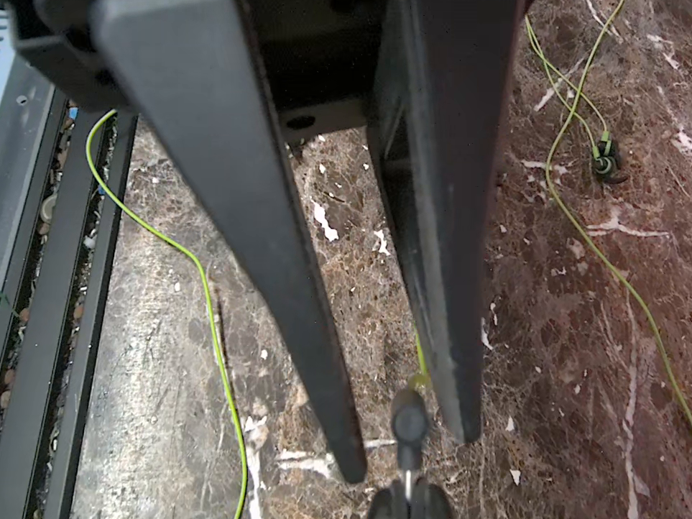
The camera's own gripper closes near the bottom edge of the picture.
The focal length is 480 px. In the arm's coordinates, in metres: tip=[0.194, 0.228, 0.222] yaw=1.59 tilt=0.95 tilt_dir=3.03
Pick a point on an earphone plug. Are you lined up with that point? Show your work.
Earphone plug: pixel (408, 420)
Going straight down, the gripper lands at: (336, 507)
Offset right in the picture: about -0.003 m
Offset up in the picture: about 0.014 m
Picture right, in the arm's axes = (cos(yaw), sin(yaw)) = (cos(1.59), sin(1.59)) = (-0.019, 1.000)
Picture up, in the arm's axes = (-sin(yaw), cos(yaw)) = (-1.000, -0.019)
Move = offset right * picture right + offset up * picture up = -0.003 * (-0.019, 1.000) + 0.014 * (-1.000, -0.019) = (-0.014, -0.003) m
Target = tip + move = (0.194, 0.228) + (-0.014, -0.003) = (0.180, 0.225) m
Distance to move = sqrt((-0.014)^2 + (-0.003)^2) = 0.014 m
Lined up (within 0.02 m)? 0.014 < 0.02, so yes
